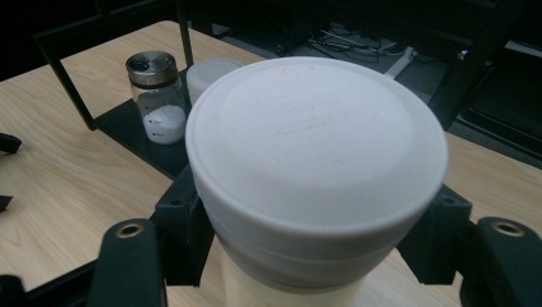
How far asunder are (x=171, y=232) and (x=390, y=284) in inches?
10.93

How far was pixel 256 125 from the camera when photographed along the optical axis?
6.6cm

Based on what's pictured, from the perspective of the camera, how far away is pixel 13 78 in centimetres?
47.1

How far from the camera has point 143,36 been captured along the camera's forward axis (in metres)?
0.612

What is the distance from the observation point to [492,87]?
93.3cm

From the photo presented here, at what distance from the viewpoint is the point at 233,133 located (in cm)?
6.4

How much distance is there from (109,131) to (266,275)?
15.37 inches

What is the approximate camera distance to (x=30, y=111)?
417 mm

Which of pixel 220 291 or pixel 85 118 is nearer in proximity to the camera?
pixel 220 291

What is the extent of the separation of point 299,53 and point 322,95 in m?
2.067

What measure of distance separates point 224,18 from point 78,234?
2030 millimetres

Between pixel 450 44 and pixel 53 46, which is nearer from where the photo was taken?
pixel 450 44

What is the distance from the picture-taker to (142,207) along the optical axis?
1.034 feet

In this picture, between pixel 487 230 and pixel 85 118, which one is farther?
pixel 85 118

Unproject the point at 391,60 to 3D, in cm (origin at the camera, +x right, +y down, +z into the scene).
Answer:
(89.4, -68.7, 204.8)

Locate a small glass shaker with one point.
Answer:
(154, 96)

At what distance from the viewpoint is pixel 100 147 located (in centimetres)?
37.6

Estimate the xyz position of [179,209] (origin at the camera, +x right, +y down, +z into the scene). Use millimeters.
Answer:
(-22, 14, 68)
